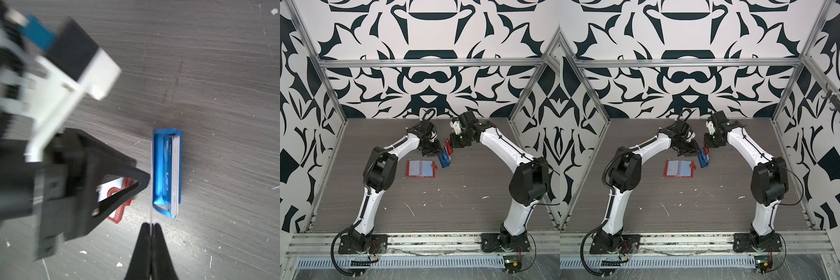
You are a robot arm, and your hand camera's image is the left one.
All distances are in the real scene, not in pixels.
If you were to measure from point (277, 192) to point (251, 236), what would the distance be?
0.065 m

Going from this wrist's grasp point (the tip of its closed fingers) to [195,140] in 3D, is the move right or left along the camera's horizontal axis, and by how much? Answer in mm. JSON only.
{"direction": "right", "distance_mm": 75}

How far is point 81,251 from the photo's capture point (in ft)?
1.015

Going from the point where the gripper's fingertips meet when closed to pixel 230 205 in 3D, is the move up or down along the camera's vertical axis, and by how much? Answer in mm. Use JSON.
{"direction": "down", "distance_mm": 36}

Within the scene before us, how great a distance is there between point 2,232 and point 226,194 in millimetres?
492

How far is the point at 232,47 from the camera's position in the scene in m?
0.206

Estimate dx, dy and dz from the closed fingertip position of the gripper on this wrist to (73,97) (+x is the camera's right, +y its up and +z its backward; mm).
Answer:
(-54, 79, -20)

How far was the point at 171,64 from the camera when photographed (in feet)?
0.786

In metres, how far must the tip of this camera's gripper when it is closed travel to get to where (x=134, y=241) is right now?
0.205

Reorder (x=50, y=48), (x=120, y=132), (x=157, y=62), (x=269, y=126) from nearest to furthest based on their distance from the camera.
(x=50, y=48), (x=269, y=126), (x=157, y=62), (x=120, y=132)

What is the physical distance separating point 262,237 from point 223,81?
0.677 feet

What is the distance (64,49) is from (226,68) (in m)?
0.203

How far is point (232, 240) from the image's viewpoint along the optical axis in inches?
8.19

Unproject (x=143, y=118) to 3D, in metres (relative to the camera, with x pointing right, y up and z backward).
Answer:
(0.007, 0.033, -0.257)

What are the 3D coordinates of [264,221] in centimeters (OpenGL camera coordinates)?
(16.6, -10.1, -19.3)

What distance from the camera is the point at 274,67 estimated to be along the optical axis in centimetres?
18.8

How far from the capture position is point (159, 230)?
84 mm

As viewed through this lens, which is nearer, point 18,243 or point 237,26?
point 237,26

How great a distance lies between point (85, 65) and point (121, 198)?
11.4 centimetres

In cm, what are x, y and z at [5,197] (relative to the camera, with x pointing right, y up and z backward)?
(-8.7, -3.6, -11.2)

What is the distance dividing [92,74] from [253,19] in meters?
0.230

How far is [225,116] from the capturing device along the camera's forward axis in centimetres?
21.0

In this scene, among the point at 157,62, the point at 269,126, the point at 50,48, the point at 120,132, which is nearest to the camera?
the point at 50,48

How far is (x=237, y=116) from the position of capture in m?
0.204

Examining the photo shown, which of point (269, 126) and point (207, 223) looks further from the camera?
point (207, 223)

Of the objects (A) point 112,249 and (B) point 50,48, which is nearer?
(B) point 50,48

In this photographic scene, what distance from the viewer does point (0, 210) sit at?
0.366 feet
